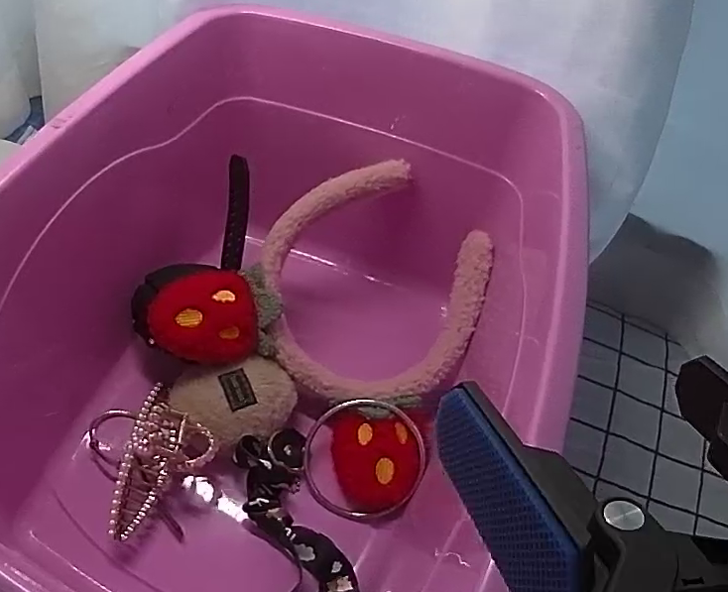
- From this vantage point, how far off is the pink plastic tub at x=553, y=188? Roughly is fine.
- approx. 297 mm
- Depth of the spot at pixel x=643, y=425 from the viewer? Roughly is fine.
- approx. 425 mm
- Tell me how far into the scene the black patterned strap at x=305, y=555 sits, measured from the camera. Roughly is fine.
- approx. 318 mm
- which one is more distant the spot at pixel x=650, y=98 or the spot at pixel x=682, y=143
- the spot at pixel x=682, y=143
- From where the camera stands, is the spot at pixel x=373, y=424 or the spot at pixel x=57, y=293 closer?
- the spot at pixel x=57, y=293
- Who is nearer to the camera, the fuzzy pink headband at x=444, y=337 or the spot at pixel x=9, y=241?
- the spot at pixel x=9, y=241
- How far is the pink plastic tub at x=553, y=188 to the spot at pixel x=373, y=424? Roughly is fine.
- approx. 166 mm
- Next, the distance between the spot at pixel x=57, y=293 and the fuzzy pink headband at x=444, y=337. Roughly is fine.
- approx. 234 mm
